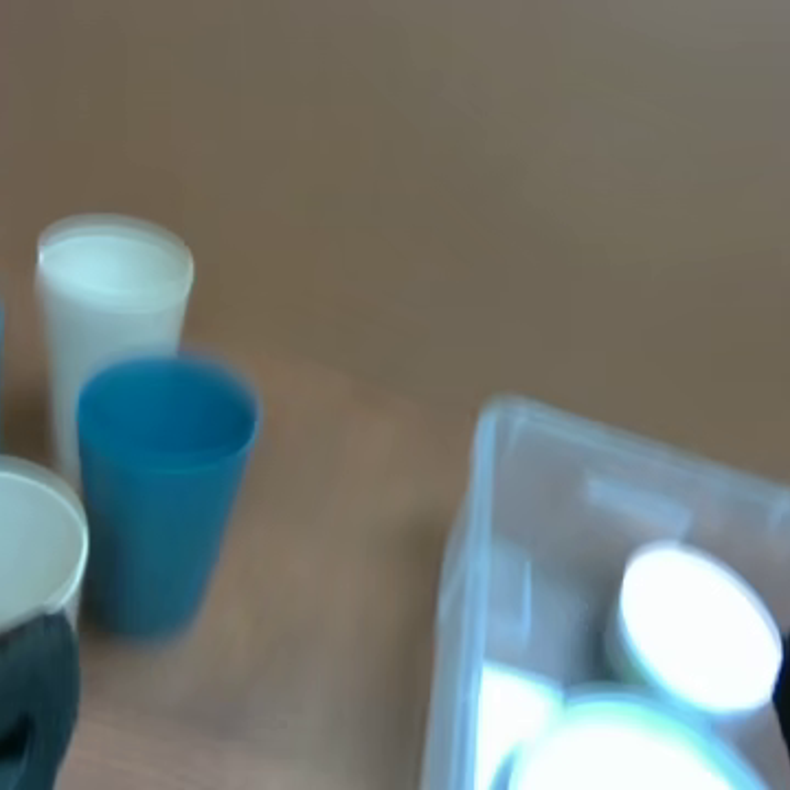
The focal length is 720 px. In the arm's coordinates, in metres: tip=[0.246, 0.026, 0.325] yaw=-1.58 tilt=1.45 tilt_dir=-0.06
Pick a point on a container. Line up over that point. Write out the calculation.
Container: pixel (584, 492)
Going straight down, the gripper lands: below the image
Gap right in the image ≈ 0.195 m
Gap up in the image ≈ 0.339 m
Image right, in the arm's axes = (cos(yaw), sin(yaw)) = (cos(-1.58), sin(-1.58)) = (-0.009, -1.000)
Image up, in the arm's axes = (-sin(yaw), cos(yaw)) = (1.000, -0.009)
Move = gap right × image right + gap up × image up = 0.195 × (-0.009, -1.000) + 0.339 × (1.000, -0.009) = (0.337, -0.198) m
Goal = tip + move = (0.246, 0.026) + (0.337, -0.198) = (0.583, -0.172) m
Distance to move = √(0.337² + (-0.198)²) = 0.391 m
Lined up already (within 0.02 m)? 0.391 ≥ 0.02, so no
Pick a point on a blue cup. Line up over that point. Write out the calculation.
Blue cup: pixel (170, 409)
Going straight down, the gripper lands: below the image
Gap right in the image ≈ -0.093 m
Gap up in the image ≈ 0.278 m
Image right, in the arm's axes = (cos(yaw), sin(yaw)) = (cos(-1.58), sin(-1.58)) = (-0.009, -1.000)
Image up, in the arm's axes = (-sin(yaw), cos(yaw)) = (1.000, -0.009)
Move = gap right × image right + gap up × image up = -0.093 × (-0.009, -1.000) + 0.278 × (1.000, -0.009) = (0.279, 0.090) m
Goal = tip + move = (0.246, 0.026) + (0.279, 0.090) = (0.525, 0.116) m
Distance to move = √(0.279² + 0.090²) = 0.293 m
Lined up already (within 0.02 m)? 0.293 ≥ 0.02, so no
